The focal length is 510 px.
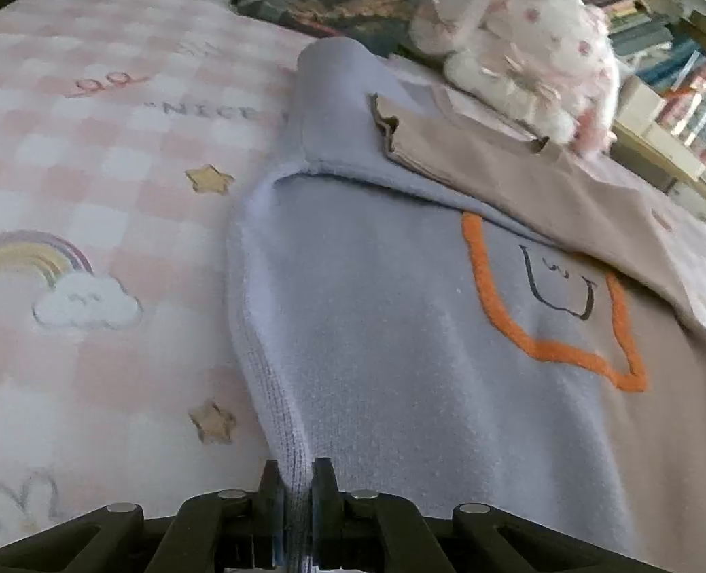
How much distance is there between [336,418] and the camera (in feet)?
0.58

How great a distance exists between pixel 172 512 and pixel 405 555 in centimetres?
10.1

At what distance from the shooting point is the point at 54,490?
0.13m

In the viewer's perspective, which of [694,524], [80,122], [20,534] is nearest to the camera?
[20,534]

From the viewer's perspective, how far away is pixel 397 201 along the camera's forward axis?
280 mm

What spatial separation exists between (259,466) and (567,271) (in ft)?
0.79

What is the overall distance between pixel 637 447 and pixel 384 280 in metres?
0.16

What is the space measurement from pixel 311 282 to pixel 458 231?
4.24 inches

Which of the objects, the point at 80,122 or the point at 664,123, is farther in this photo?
the point at 664,123

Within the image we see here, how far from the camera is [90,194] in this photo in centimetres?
22.3

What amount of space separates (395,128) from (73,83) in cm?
21.8

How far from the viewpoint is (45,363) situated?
0.16 metres

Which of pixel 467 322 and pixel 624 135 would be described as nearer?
pixel 467 322

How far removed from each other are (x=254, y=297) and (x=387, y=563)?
0.454 feet

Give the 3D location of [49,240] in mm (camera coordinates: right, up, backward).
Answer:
(-132, 24, -195)

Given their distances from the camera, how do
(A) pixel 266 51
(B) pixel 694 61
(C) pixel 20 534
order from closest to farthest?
(C) pixel 20 534 → (A) pixel 266 51 → (B) pixel 694 61

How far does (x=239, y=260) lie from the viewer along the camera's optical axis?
21.0 cm

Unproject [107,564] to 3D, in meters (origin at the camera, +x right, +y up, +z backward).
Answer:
(-0.037, -0.042, -0.062)

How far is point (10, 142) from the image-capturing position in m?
0.23

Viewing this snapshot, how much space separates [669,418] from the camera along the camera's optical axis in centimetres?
25.1

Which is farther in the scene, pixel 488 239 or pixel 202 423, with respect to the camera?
pixel 488 239

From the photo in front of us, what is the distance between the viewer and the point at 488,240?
0.29 meters

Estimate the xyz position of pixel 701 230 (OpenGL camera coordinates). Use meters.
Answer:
(0.515, 0.098, -0.619)
